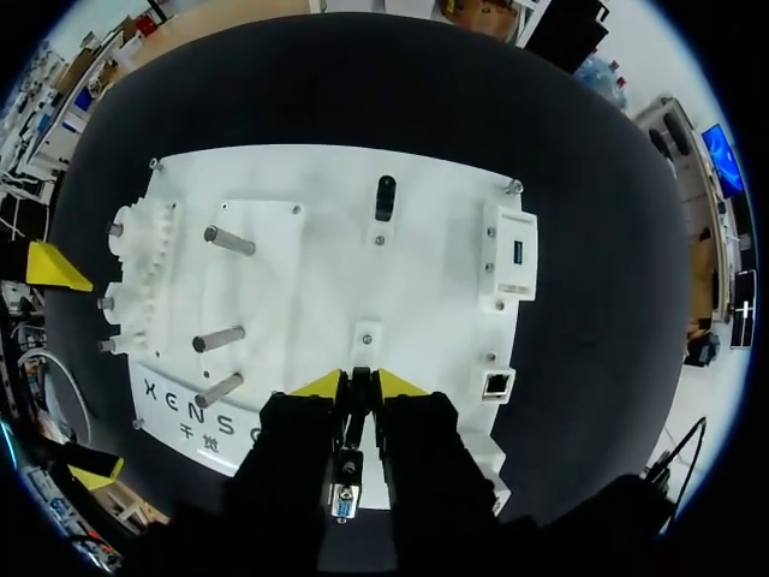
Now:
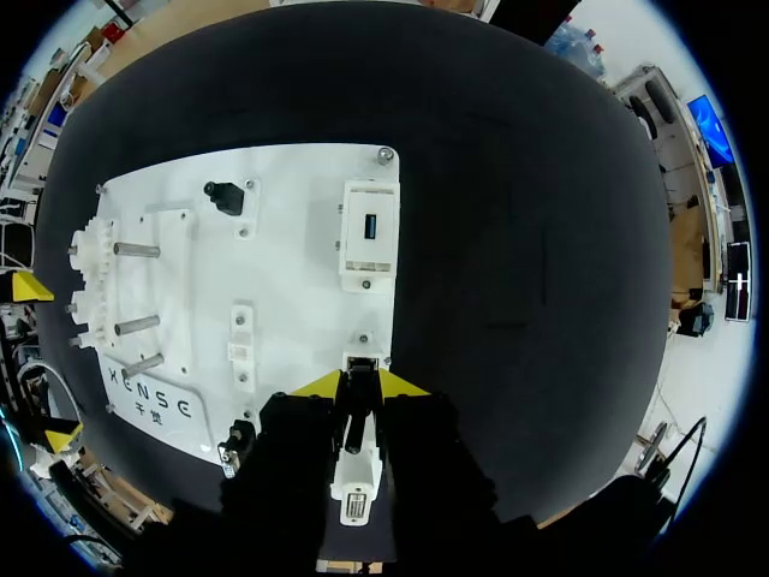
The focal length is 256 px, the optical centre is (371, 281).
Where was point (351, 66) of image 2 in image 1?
[464, 90]
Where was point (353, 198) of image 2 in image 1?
[504, 224]
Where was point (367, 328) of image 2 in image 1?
[492, 347]
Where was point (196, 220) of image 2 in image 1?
[311, 218]
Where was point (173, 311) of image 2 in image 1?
[270, 324]
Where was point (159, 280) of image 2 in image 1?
[249, 283]
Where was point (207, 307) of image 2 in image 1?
[318, 319]
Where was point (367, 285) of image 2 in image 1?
[500, 306]
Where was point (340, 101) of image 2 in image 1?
[462, 124]
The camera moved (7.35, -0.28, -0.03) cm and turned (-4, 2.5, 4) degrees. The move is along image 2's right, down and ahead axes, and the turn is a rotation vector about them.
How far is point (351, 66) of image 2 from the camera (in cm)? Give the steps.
In image 1: (464, 90)
Lens distortion: too large to triangulate
Depth: about 14.6 cm
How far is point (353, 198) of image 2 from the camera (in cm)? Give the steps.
In image 1: (504, 224)
Lens distortion: too large to triangulate
Depth: about 12.4 cm
